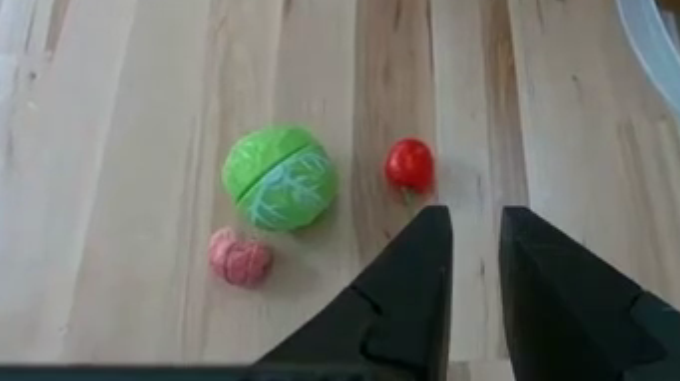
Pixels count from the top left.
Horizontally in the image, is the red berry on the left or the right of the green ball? right
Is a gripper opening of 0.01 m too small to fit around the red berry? yes
